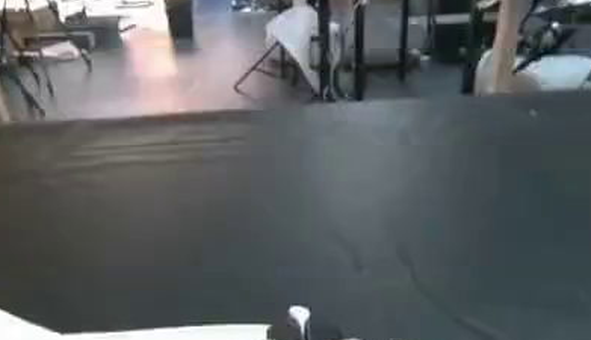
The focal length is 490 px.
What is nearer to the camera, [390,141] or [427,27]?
[390,141]

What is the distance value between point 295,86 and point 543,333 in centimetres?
295.5

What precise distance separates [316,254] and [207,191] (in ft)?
0.331

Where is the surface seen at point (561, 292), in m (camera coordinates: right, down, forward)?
(0.124, 0.057, 0.229)

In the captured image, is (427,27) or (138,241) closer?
(138,241)

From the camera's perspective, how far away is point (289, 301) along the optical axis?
0.755 feet

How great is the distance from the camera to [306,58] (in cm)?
300.5

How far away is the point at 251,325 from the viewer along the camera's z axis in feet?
0.710

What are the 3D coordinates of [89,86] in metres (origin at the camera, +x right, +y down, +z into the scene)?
(-1.394, -0.558, 3.338)

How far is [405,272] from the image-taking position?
9.65 inches

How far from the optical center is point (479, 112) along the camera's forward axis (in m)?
0.425

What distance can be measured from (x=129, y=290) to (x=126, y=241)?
0.149 feet

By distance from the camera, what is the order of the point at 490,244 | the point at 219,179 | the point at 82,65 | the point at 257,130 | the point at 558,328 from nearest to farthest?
the point at 558,328 < the point at 490,244 < the point at 219,179 < the point at 257,130 < the point at 82,65

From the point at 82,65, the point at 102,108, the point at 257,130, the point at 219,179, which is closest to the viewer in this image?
the point at 219,179

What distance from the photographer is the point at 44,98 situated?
10.405 feet

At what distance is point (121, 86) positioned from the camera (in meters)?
3.311

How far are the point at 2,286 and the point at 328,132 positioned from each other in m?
0.254

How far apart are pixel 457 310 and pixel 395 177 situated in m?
0.125

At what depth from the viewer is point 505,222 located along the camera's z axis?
280 mm

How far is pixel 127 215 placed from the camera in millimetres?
306

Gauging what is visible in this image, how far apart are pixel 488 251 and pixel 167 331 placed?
0.167 m

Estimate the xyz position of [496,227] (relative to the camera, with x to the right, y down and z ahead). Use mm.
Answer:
(112, 32, 276)

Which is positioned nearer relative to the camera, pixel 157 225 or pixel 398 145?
pixel 157 225
